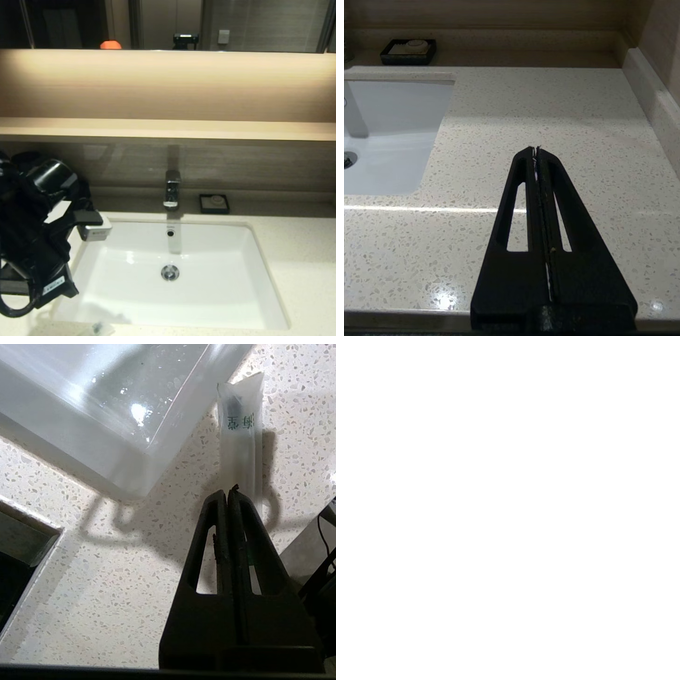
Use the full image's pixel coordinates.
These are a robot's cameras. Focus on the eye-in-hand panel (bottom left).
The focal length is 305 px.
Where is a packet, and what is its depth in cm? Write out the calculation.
Position in the image: (239, 442)
Edge pixels: (220, 443), (262, 443)
Size in the image = 262 - 220 = 42 px
Real size: about 3.2 cm
Depth = focal length * real size / size in the image = 305 * 3.2 / 42 = 23.2 cm
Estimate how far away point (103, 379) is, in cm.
21.8
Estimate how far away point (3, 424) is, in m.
0.23
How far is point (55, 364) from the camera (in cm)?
21.4
